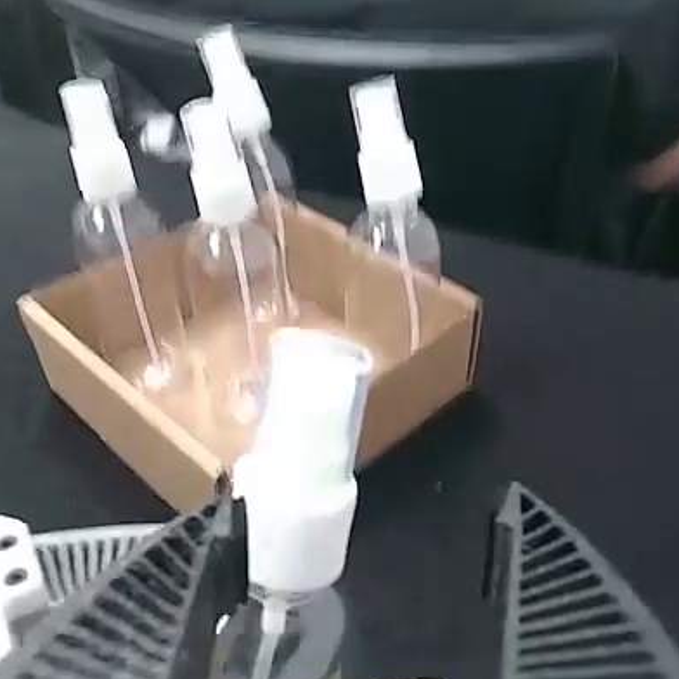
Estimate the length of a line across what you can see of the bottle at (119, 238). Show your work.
True span ≈ 13.6 cm
Endpoints: (86, 81), (152, 391)
Apparent span = √((152 - 86)² + (391 - 81)²) = 317 px
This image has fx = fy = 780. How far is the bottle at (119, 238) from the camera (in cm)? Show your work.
Distance from the camera = focal length · true span / apparent span = 780 · 13.6 / 317 = 33.5 cm
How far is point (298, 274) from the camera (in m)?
0.40
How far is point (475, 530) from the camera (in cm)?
30.3
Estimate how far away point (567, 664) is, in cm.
8.8
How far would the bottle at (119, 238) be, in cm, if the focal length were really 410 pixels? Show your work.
Distance from the camera = focal length · true span / apparent span = 410 · 13.6 / 317 = 17.6 cm
